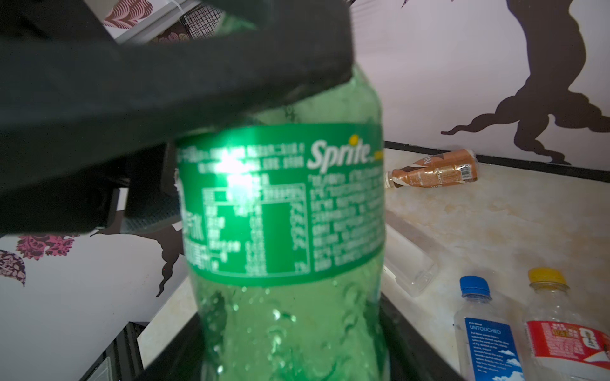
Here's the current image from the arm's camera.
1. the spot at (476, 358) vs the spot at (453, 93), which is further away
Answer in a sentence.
The spot at (453, 93) is the farther one.
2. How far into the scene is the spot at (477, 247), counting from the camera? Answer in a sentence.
The spot at (477, 247) sits about 13.3 inches away.
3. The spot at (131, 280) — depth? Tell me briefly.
Somewhere near 21.6 inches.
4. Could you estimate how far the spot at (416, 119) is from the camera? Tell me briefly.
About 19.6 inches.
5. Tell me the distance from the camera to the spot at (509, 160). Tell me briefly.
Depth: 16.4 inches.
